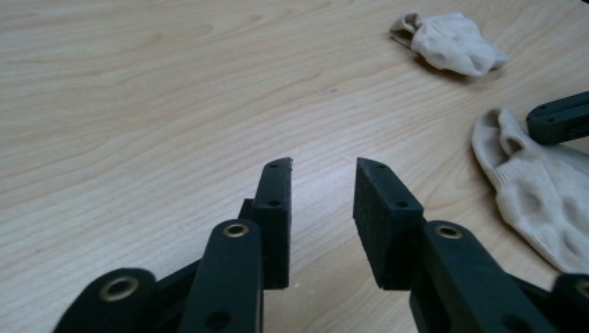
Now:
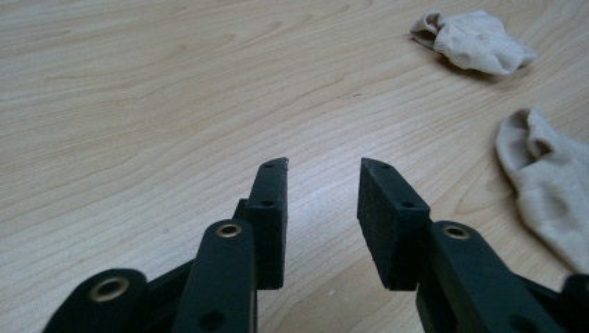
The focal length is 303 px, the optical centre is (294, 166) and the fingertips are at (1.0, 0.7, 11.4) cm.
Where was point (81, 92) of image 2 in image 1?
[46, 77]
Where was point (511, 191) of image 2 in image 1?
[487, 188]
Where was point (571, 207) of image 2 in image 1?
[544, 201]
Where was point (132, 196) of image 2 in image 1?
[97, 185]
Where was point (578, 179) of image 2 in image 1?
[548, 174]
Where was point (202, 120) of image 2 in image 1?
[174, 110]
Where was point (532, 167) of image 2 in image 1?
[508, 164]
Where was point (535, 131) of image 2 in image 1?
[506, 129]
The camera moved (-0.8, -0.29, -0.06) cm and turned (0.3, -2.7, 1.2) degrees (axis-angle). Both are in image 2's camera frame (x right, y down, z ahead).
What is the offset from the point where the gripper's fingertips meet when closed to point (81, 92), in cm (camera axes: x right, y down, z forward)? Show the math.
Same point in image 1: (46, 77)
Lens distortion: small
Without the rotation = (46, 77) rotated by (-0.3, 2.7, -1.2) degrees = (68, 87)
Shift in x = 68 - 81 = -13 px
Pixels from centre = 68 - 294 = -226 px
Depth = (focal length * move right - pixels from centre * move ahead) / shift = (303 * (-0.8) - (-226) * (-0.06)) / (-13) = (-242.4 - 13.56) / (-13) = -255.96 / (-13) = 19.7 cm
Right of the camera ~ -14.1 cm
Down from the camera ~ -4.9 cm
Offset = (right, down, depth) - fingertips = (-14.1, -4.9, 19.7) - (1.0, 0.7, 11.4) = (-15.1, -5.6, 8.3) cm
Between the fingers? no
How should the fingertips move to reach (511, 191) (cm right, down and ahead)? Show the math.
Same point in image 1: (487, 188)
Lens distortion: small
Without the rotation = (487, 188) rotated by (-0.3, 2.7, -1.2) degrees = (508, 186)
Shift in y = 186 - 191 = -5 px, too small to triangulate
Depth by eye ~ 18.5 cm
Right of the camera ~ 13.4 cm
Down from the camera ~ 1.5 cm
Offset = (right, down, depth) - fingertips = (13.4, 1.5, 18.5) - (1.0, 0.7, 11.4) = (12.4, 0.8, 7.1) cm
Between the fingers? no
